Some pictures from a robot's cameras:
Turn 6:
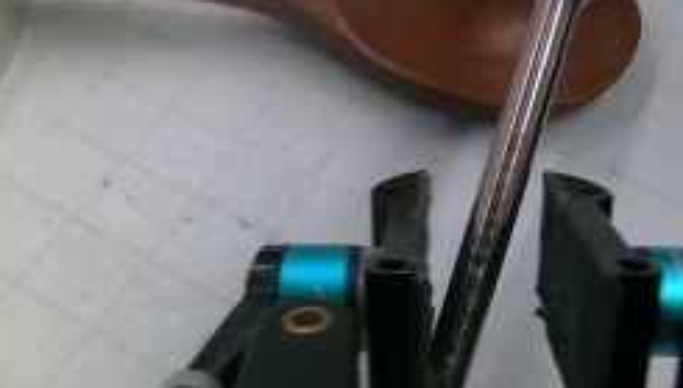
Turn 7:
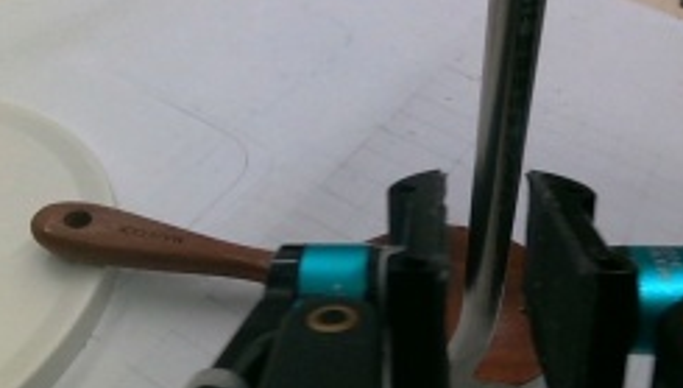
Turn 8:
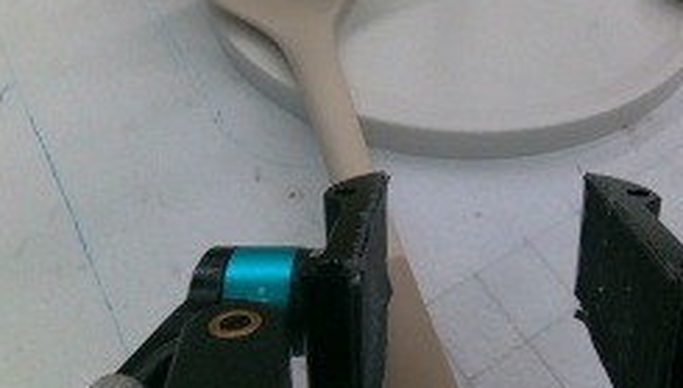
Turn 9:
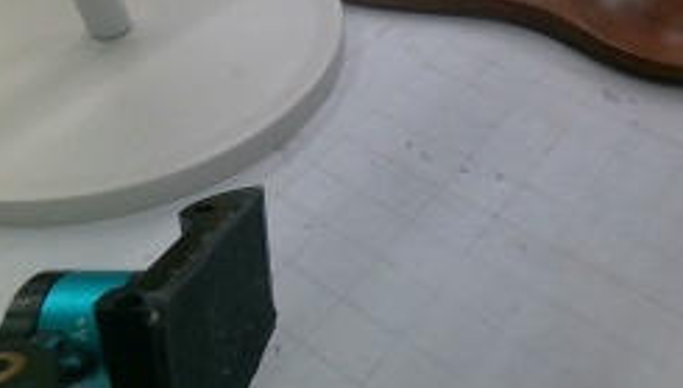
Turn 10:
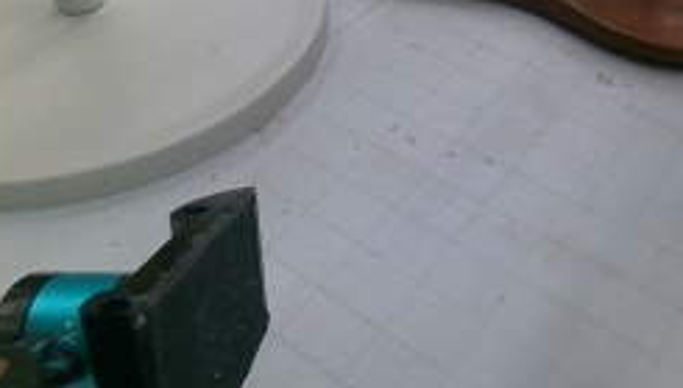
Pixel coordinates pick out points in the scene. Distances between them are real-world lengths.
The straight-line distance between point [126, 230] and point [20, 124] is 0.06 m.
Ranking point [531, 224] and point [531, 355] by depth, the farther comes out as point [531, 224].
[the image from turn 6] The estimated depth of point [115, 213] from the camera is 0.16 m.
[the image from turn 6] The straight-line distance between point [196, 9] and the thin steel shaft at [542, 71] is 0.13 m.
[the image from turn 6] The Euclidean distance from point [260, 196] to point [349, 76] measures 0.05 m.
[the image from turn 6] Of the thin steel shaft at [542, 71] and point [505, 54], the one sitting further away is point [505, 54].
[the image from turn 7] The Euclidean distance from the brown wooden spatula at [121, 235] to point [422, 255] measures 0.19 m.
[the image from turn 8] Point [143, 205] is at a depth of 0.20 m.
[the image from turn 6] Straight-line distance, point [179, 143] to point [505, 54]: 0.09 m.
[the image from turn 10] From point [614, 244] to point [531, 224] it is 0.03 m.
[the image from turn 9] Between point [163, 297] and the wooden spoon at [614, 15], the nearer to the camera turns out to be point [163, 297].
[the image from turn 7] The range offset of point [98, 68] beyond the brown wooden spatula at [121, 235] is 0.12 m.
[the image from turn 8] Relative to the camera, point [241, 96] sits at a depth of 0.22 m.
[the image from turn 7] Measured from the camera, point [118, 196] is 0.29 m away.
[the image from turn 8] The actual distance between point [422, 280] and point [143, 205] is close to 0.09 m.
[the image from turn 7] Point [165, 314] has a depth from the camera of 0.25 m.
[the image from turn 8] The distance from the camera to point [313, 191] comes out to 0.19 m.
